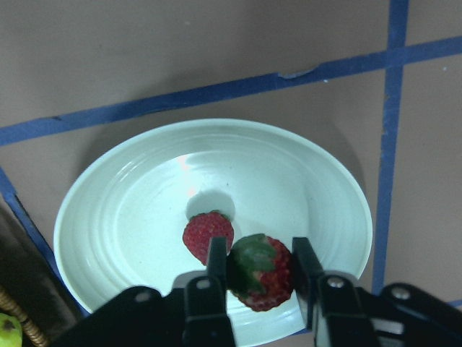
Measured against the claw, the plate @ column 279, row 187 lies right.
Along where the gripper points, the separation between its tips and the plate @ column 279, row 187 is 6 centimeters.
